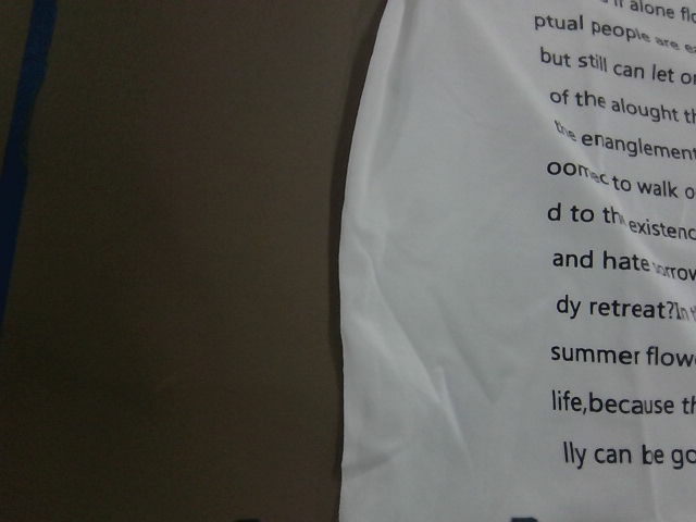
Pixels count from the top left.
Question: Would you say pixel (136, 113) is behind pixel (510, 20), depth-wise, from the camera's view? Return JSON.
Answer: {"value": false}

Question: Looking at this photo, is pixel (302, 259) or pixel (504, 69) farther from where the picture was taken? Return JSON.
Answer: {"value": "pixel (504, 69)"}

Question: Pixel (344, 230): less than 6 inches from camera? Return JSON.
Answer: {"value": false}

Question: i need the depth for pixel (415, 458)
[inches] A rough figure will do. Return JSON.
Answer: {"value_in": 8}

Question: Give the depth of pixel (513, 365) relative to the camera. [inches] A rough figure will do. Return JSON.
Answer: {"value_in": 9}

